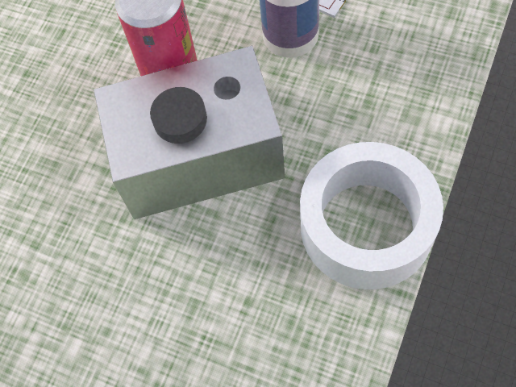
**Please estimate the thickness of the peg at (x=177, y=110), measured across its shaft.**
4.4cm

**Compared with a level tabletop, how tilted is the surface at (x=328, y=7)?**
1°

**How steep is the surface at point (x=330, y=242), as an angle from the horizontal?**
0°

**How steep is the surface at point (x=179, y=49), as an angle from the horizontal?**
90°

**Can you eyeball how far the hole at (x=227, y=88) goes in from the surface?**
2.1cm

